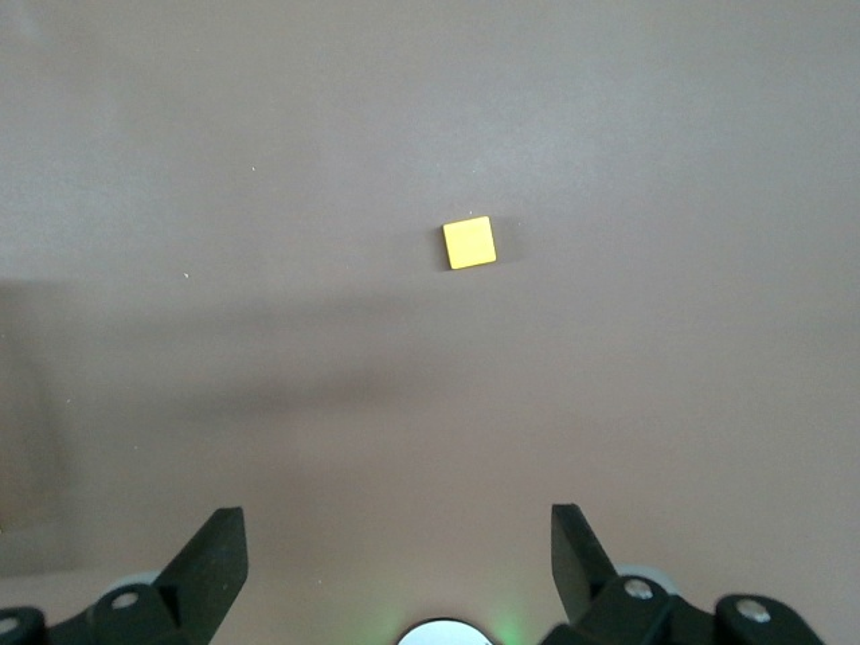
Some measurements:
offset from gripper axis to the block at (470, 245)	5.7 cm to the right; 9.9 cm up
the block at (470, 245) range from camera	57.9 cm
